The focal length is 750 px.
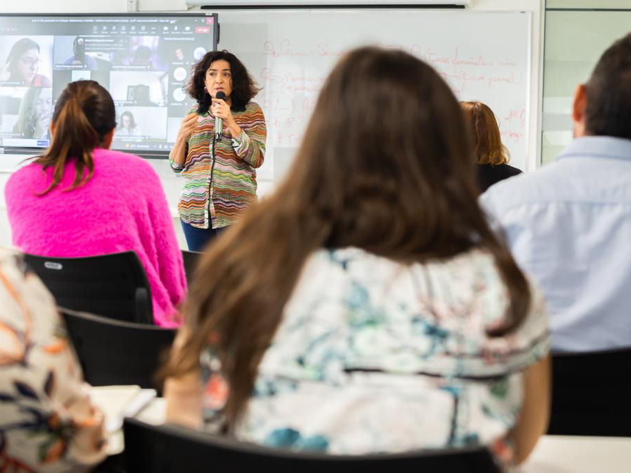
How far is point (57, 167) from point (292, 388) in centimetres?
157

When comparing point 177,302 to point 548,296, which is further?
point 177,302

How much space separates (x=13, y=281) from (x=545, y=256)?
925 millimetres

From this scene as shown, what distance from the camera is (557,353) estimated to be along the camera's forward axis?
1.15 meters

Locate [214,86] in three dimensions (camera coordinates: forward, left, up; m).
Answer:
(3.67, 0.49, 0.73)

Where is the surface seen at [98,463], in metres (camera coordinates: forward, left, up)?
(0.92, 0.27, -0.28)

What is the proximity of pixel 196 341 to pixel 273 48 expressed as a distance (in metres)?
4.25

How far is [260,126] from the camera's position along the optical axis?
12.1ft

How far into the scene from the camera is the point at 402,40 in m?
4.77

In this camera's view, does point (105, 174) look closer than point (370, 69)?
No

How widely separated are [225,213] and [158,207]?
4.41 feet

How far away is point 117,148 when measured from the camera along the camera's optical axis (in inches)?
193

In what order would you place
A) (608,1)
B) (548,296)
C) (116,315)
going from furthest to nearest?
(608,1) > (116,315) > (548,296)

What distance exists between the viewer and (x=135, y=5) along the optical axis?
193 inches

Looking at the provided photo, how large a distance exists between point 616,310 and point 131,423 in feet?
3.07

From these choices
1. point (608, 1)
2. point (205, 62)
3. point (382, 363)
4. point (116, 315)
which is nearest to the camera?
point (382, 363)

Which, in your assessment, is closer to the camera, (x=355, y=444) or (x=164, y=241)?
(x=355, y=444)

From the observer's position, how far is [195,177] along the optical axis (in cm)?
366

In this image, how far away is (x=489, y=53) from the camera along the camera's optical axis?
474 centimetres

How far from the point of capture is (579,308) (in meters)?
1.35

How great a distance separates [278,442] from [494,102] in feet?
14.1

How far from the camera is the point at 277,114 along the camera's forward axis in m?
4.94

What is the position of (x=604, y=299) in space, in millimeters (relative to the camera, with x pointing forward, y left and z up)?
(1338, -515, -112)
